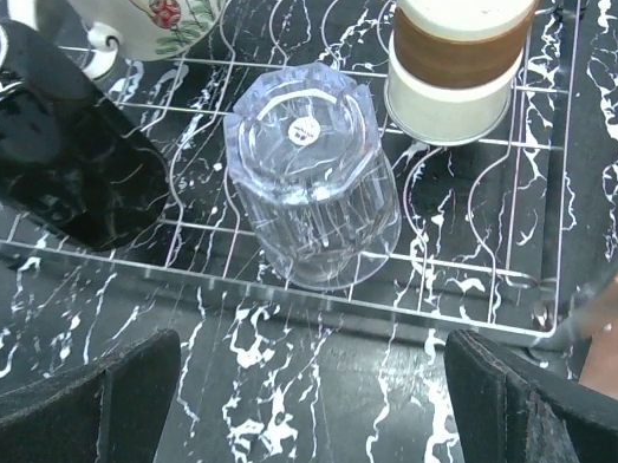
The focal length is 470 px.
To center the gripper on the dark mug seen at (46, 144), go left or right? Hmm, left.
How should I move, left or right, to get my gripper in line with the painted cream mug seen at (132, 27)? Left, I think.
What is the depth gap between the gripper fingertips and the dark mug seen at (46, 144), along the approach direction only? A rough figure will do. 10 centimeters in the pointing direction.
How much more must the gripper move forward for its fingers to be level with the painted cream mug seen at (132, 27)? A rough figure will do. About 24 centimeters.
